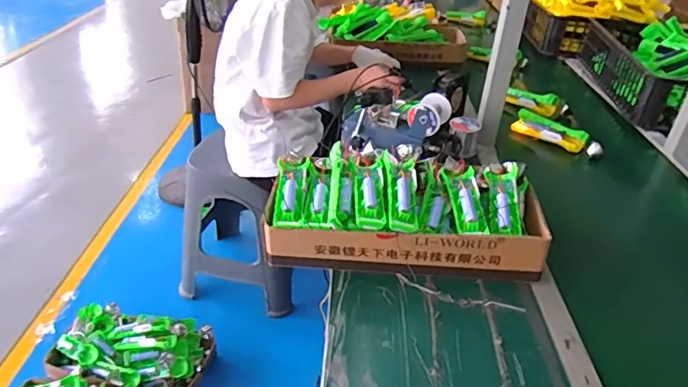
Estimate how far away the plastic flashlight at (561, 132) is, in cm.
119.6
